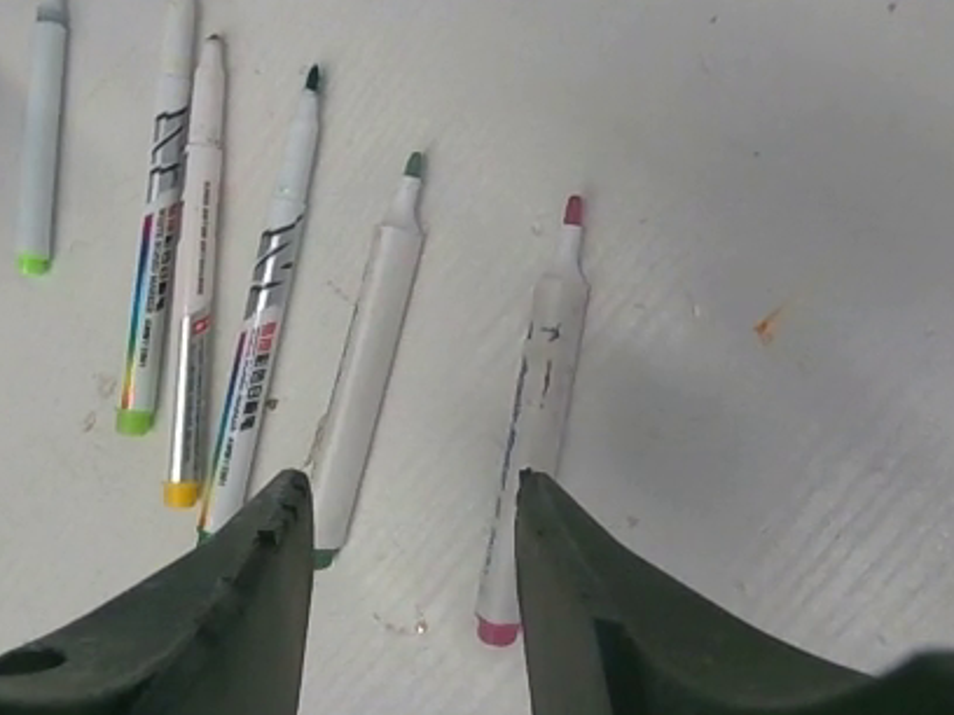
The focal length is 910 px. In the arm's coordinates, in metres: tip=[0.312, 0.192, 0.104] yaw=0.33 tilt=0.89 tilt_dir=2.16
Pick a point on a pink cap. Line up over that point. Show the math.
Pink cap: pixel (496, 634)
Going straight down, the gripper lands at: (517, 442)
Error right in the image: about -0.004 m
Error up in the image: about -0.049 m
Image right, in the arm's axes = (cos(yaw), sin(yaw)) = (cos(0.33), sin(0.33)) = (0.946, 0.324)
Image up, in the arm's axes = (-sin(yaw), cos(yaw)) = (-0.324, 0.946)
Move = error right * image right + error up * image up = -0.004 * (0.946, 0.324) + (-0.049) * (-0.324, 0.946) = (0.012, -0.048) m
Goal = tip + move = (0.312, 0.192) + (0.012, -0.048) = (0.324, 0.144) m
Length of the move = sqrt(0.012^2 + (-0.048)^2) = 0.049 m
Lined up before moving (within 0.02 m)? 0.049 >= 0.02, so no
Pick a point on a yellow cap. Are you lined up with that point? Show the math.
Yellow cap: pixel (178, 494)
Going straight down, the gripper lands at: (517, 442)
Error right in the image: about -0.093 m
Error up in the image: about -0.017 m
Image right, in the arm's axes = (cos(yaw), sin(yaw)) = (cos(0.33), sin(0.33)) = (0.946, 0.324)
Image up, in the arm's axes = (-sin(yaw), cos(yaw)) = (-0.324, 0.946)
Move = error right * image right + error up * image up = -0.093 * (0.946, 0.324) + (-0.017) * (-0.324, 0.946) = (-0.082, -0.046) m
Goal = tip + move = (0.312, 0.192) + (-0.082, -0.046) = (0.230, 0.146) m
Length of the move = sqrt((-0.082)^2 + (-0.046)^2) = 0.094 m
Lined up (within 0.02 m)? 0.094 >= 0.02, so no
